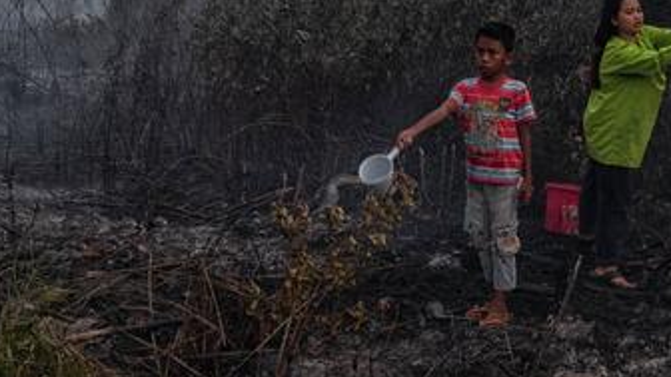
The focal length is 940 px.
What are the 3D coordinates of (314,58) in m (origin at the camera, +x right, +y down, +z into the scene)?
(-0.14, -0.90, 6.48)

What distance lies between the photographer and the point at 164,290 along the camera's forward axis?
442 cm

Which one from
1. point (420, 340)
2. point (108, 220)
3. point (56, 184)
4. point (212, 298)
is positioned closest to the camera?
point (212, 298)

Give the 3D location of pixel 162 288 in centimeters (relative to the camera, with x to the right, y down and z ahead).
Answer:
(-80, 46, 449)

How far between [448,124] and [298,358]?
3.05m

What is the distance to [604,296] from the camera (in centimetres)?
483

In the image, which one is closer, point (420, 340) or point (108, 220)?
point (420, 340)

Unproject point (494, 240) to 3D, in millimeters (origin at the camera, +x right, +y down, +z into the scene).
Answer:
(732, 239, 4308)

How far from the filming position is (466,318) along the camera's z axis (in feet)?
14.1

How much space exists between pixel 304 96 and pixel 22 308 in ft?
12.7

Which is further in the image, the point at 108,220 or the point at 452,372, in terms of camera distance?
the point at 108,220

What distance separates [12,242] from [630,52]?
11.0ft

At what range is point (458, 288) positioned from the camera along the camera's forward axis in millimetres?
4949

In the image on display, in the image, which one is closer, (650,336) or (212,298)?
(212,298)

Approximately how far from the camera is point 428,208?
260 inches

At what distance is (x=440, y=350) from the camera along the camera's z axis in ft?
13.3

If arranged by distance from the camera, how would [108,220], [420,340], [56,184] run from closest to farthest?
[420,340] → [108,220] → [56,184]

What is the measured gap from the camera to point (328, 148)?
21.9 feet

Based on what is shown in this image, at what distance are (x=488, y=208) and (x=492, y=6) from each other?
2519 millimetres

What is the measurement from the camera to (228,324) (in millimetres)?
3560

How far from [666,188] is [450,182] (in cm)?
158

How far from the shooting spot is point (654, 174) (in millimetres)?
6661

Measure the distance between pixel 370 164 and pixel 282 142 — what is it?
2.76 metres
